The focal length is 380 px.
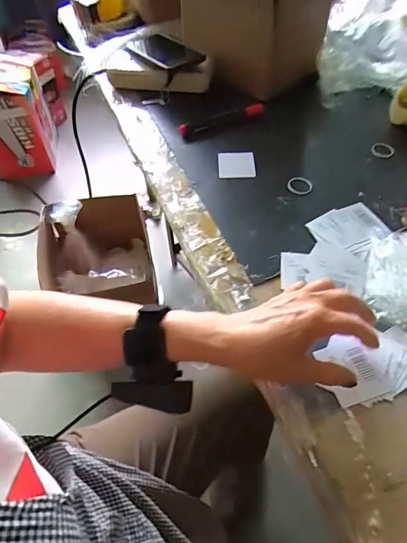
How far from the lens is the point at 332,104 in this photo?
664 millimetres

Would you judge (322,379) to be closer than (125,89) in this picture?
Yes

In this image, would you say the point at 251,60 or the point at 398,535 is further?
the point at 251,60

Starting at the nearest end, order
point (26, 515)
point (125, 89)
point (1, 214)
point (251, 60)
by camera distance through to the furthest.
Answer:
1. point (26, 515)
2. point (251, 60)
3. point (125, 89)
4. point (1, 214)

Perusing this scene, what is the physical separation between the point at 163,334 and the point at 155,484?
253 millimetres

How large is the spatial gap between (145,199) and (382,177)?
120.8 cm

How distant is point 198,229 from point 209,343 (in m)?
0.21

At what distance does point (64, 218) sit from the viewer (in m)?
1.00

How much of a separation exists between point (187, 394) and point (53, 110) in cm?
216.3

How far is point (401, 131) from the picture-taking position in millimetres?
599

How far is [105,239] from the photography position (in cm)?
107.4

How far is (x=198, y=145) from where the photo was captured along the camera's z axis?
58.6 cm

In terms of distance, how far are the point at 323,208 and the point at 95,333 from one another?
326mm

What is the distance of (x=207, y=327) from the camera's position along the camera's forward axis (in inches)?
12.25

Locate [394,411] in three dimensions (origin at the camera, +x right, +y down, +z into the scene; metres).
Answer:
(0.169, 0.124, 0.335)

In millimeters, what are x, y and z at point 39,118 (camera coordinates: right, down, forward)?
(-689, -641, 1590)

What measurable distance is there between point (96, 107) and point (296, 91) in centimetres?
39.9

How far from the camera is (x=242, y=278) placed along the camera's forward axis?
0.43 meters

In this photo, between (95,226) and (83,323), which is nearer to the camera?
(83,323)

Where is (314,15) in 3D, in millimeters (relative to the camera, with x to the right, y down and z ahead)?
(175, -400, 594)

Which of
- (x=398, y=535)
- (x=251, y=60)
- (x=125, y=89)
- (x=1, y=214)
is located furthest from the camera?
(x=1, y=214)

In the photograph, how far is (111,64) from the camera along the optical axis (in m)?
0.75

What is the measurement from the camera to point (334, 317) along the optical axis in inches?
11.98
